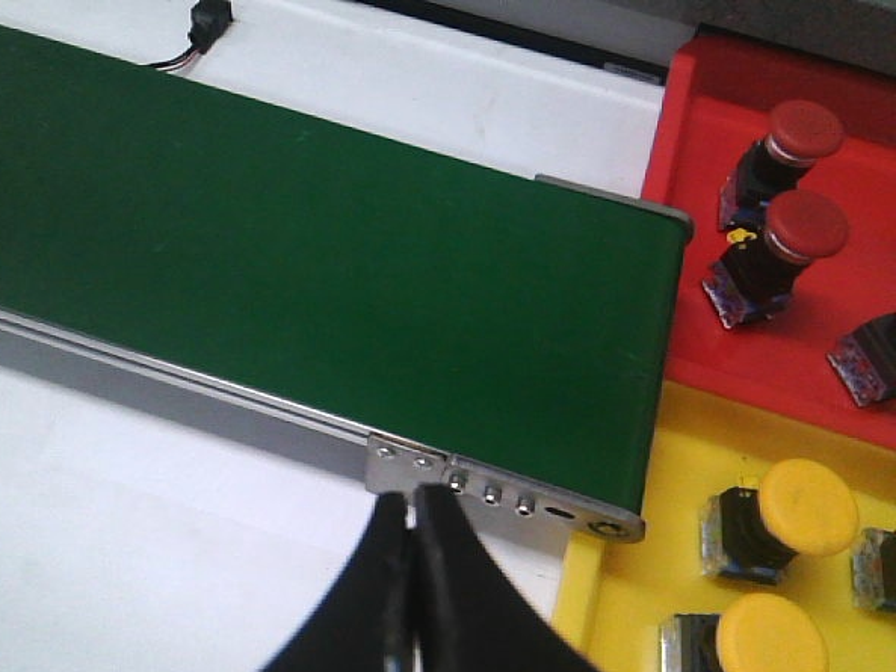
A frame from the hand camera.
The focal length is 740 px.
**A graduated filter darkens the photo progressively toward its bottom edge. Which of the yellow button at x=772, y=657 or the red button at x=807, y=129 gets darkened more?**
the yellow button

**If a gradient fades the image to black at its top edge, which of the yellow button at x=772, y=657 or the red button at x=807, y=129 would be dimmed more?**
the red button

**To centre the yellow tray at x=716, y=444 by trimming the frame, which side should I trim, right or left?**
left

